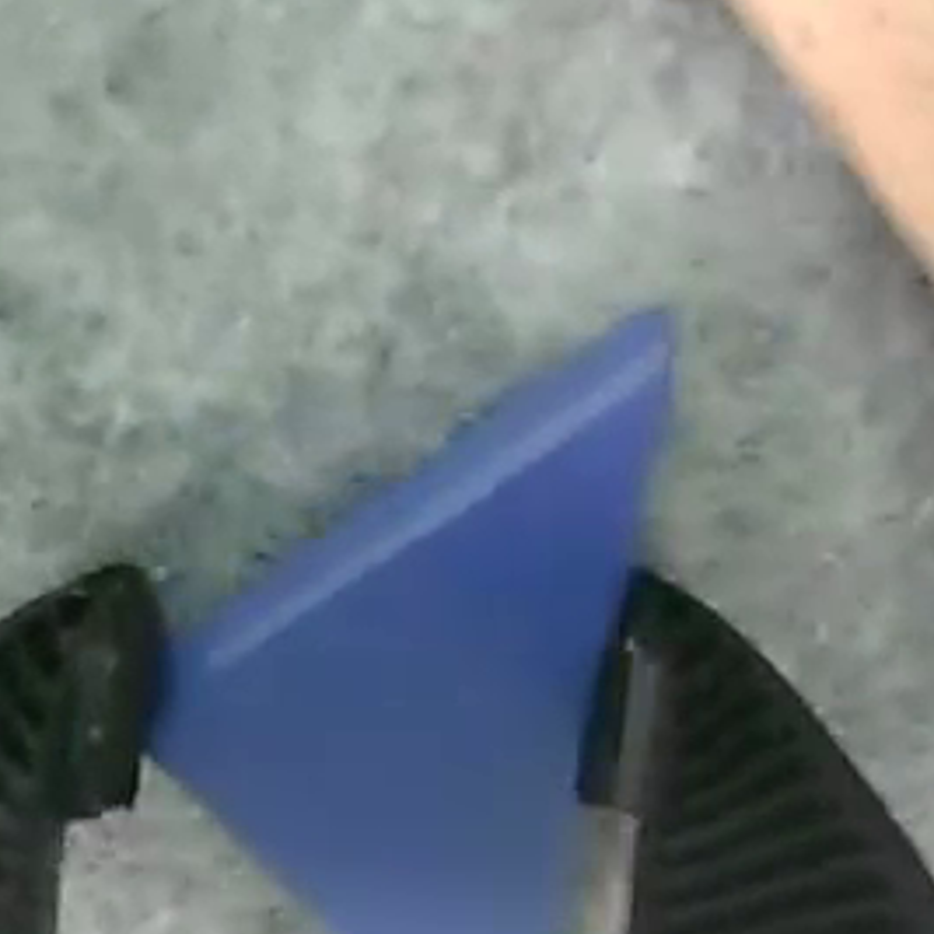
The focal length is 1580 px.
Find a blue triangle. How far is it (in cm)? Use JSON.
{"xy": [376, 718], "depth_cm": 11.5}
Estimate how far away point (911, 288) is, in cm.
11.2
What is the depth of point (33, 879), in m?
0.10
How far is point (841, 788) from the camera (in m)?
0.10
